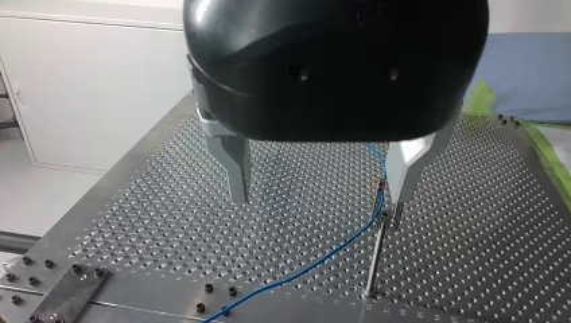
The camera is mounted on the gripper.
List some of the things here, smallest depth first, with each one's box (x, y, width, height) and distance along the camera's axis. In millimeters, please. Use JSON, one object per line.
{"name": "silver metal rod", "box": [364, 219, 24, 78], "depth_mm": 512}
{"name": "metal bar", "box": [0, 231, 40, 23], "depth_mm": 602}
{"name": "green tape", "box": [521, 121, 50, 89], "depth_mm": 807}
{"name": "green tape", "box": [465, 79, 32, 37], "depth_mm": 1018}
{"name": "blue cloth", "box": [467, 32, 104, 90], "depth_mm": 1166}
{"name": "white cabinet", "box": [0, 16, 191, 156], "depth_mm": 1718}

